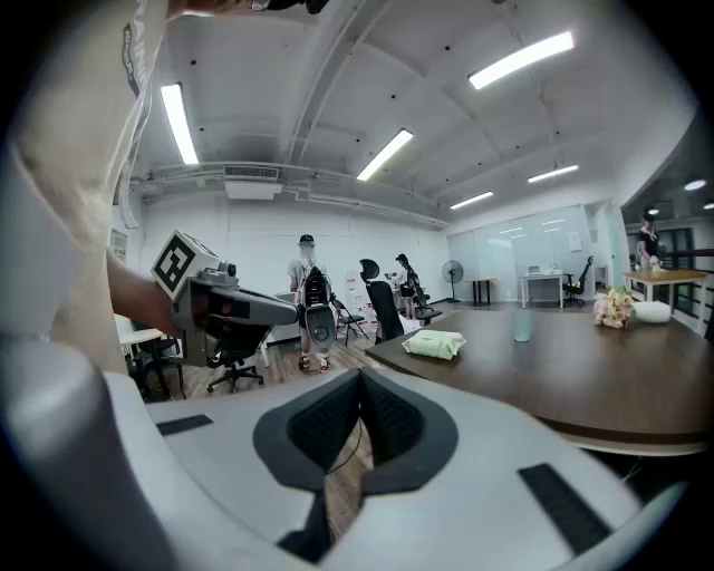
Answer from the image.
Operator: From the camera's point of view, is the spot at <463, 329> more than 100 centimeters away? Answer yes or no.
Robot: No.
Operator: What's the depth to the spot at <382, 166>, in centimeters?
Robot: It's roughly 350.0 centimeters from the lens.
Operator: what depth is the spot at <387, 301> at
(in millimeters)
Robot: About 1355 millimeters from the camera.
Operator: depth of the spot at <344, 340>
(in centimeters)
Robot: Its depth is about 297.2 centimeters.
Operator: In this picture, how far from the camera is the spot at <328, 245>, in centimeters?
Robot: Looks like 364.4 centimeters.
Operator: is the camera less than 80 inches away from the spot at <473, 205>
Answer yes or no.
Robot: No.
